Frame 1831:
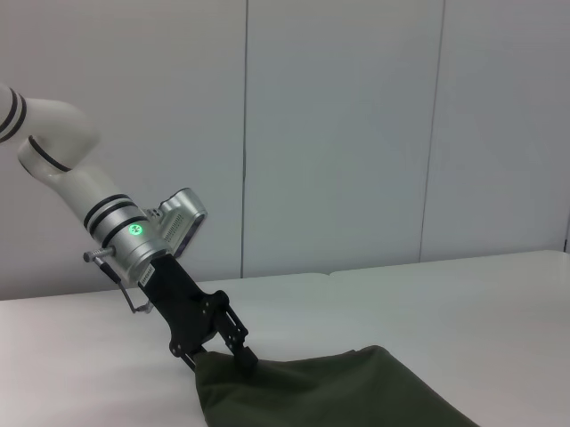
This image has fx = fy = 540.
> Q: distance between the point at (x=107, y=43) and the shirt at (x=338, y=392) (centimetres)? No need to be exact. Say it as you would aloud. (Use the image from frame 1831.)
sixty-one centimetres
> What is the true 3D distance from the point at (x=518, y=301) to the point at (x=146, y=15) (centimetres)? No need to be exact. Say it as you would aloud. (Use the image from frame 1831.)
seventy-five centimetres
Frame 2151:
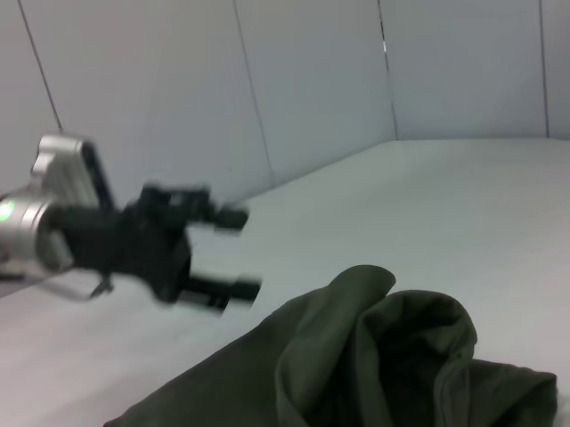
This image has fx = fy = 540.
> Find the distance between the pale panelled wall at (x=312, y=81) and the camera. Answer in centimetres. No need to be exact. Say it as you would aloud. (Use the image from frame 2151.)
one hundred twenty centimetres
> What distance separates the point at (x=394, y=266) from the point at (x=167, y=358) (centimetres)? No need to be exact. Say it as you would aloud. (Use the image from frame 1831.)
fifty-seven centimetres
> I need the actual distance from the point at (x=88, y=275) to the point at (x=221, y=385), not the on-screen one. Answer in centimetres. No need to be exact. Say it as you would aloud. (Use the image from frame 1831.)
forty-one centimetres
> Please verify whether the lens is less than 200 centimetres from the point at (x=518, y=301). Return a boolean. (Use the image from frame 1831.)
true
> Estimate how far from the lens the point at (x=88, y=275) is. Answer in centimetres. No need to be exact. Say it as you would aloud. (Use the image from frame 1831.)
eighty-nine centimetres
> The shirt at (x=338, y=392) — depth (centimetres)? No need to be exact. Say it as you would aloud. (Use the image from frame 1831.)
fifty-eight centimetres
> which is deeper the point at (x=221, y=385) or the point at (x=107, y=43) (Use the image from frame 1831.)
the point at (x=107, y=43)
